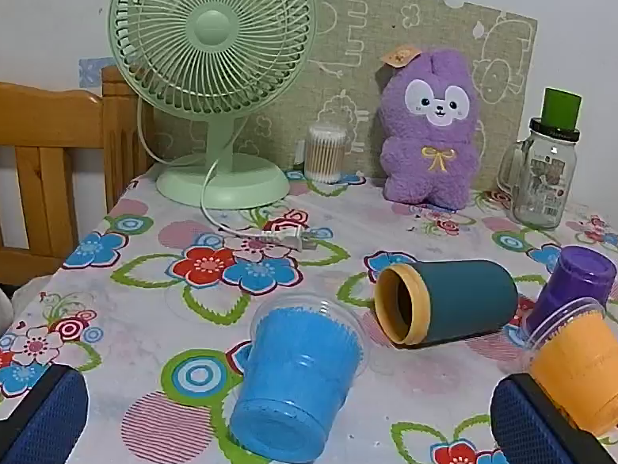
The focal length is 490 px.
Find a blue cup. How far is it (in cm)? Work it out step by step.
Position in the image: (295, 382)
Endpoints: (247, 358), (346, 400)
Size in pixels = sqrt((346 - 247)^2 + (400 - 358)^2) = 108 px
Real size ≈ 5.9 cm
Distance from the camera = focal length * real size / size in pixels = 490 * 5.9 / 108 = 26.8 cm
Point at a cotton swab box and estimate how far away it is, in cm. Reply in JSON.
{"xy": [327, 152], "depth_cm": 67.1}
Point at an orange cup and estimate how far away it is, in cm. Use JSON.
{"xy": [587, 374], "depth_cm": 25.9}
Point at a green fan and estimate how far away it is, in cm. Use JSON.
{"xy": [215, 73], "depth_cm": 47.4}
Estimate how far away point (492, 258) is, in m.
0.506
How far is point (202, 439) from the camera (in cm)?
26.2
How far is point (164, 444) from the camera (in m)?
0.255
